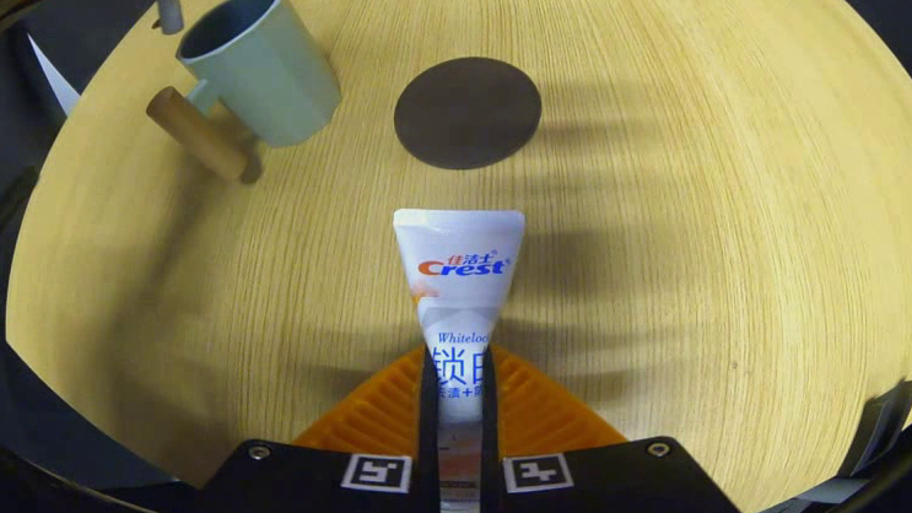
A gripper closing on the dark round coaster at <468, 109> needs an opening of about 8.8 centimetres.
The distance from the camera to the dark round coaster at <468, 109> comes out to 23.1 centimetres.
